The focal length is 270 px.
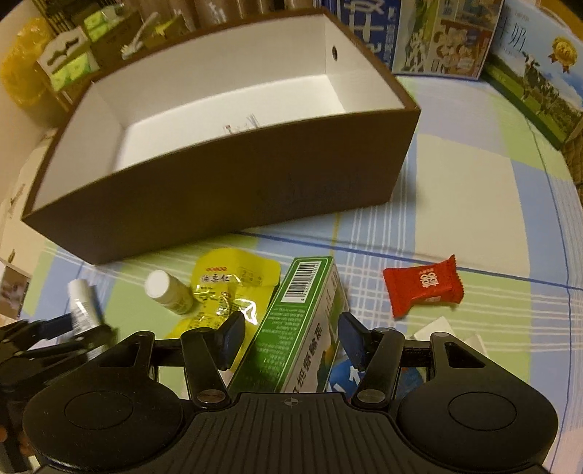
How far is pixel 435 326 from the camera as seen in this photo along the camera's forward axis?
0.597 ft

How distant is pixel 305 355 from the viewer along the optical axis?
0.139m

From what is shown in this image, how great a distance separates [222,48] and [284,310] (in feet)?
1.113

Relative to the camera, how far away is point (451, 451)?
0.116ft

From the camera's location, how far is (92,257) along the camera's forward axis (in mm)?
243

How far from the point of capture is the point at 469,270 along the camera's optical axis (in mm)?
221

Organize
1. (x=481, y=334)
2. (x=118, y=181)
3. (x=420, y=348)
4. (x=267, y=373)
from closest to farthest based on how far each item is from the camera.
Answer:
(x=420, y=348) → (x=267, y=373) → (x=118, y=181) → (x=481, y=334)

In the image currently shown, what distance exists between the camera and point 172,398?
0.174ft

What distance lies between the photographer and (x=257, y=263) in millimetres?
244

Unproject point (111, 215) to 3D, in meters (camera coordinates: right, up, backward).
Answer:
(-0.148, 0.030, -0.188)

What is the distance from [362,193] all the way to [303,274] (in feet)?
0.329

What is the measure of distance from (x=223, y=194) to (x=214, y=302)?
0.085 meters

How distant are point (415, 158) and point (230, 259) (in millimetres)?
229

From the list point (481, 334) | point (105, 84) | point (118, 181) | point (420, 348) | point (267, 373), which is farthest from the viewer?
point (105, 84)

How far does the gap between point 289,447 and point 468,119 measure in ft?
1.400

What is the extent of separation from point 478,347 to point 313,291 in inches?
5.38

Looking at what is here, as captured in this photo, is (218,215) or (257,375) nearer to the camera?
(257,375)

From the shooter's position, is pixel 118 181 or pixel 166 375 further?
pixel 166 375

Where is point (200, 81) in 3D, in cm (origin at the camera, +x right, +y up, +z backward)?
(-13.0, 24.6, -32.1)

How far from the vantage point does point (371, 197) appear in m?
0.239

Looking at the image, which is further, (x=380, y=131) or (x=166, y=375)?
(x=166, y=375)

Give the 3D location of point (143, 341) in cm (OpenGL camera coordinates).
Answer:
(-5.0, -3.0, -7.9)

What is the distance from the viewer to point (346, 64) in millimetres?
252
